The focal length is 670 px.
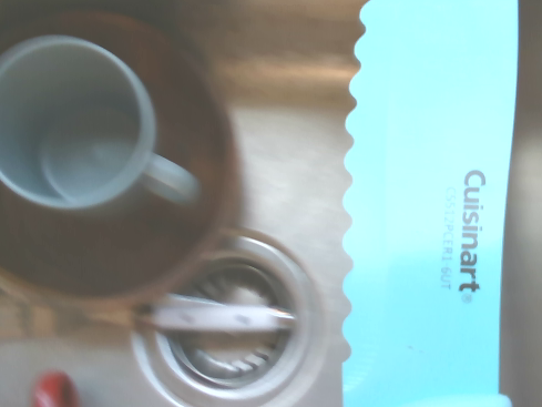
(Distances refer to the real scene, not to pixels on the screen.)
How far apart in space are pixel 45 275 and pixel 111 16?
160mm

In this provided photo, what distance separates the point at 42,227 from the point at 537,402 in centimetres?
31.4

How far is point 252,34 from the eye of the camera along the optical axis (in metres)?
0.44

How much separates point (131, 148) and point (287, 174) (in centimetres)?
9.9

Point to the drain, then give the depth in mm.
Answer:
[227,357], 417 mm

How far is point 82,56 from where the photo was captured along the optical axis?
0.37m

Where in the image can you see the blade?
(430, 205)

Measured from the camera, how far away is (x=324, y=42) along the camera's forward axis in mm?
438

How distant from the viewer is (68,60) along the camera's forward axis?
376 millimetres

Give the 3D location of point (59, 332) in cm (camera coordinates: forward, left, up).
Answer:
(41.8, 12.9, -7.9)

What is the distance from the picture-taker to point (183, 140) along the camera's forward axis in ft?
1.42

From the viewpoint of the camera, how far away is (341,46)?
43.6 cm

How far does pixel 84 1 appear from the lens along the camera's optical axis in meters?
0.41

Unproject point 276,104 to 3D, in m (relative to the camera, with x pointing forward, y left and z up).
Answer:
(0.444, -0.004, 0.065)

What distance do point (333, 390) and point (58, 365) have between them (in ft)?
0.55

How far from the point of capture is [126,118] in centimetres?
42.3
